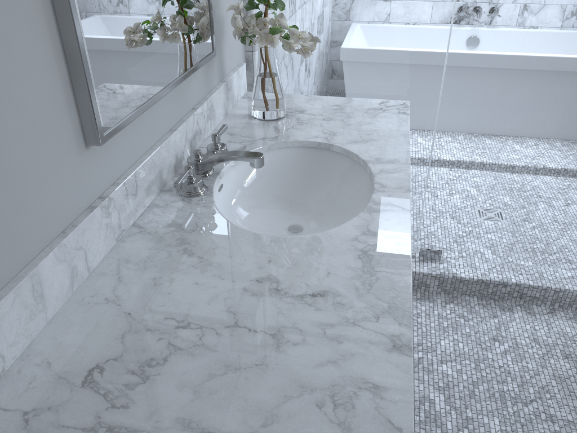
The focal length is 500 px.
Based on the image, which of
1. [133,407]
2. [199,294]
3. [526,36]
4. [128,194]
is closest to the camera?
[133,407]

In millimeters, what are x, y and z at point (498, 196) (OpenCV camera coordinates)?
(1703, -162, 4044)

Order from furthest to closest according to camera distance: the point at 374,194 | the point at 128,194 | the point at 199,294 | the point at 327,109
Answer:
the point at 327,109 > the point at 374,194 > the point at 128,194 > the point at 199,294

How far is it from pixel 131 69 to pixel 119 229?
1.10ft

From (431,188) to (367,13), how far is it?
247cm

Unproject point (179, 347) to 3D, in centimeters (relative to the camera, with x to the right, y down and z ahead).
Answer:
(-18, 21, 82)

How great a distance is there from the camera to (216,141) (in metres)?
1.40

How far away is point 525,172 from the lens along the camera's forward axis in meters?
4.24

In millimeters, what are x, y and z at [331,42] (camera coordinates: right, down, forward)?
(497, -2029, 5832)

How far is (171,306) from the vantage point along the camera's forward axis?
0.90 m

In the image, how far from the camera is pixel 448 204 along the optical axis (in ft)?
13.3

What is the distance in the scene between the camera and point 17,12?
0.75 meters

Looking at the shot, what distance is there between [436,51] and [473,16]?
92cm

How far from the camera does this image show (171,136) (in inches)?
50.7

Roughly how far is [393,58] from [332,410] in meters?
4.61

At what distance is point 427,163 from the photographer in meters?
4.47

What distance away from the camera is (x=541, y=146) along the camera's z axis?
4.44 metres

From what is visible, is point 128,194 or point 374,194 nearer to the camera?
point 128,194

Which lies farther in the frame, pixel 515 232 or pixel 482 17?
pixel 482 17

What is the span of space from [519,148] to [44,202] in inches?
172

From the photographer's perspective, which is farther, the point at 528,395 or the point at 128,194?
the point at 528,395

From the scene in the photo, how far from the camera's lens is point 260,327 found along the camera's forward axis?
0.85 meters

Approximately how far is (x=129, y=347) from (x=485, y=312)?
5.70 ft
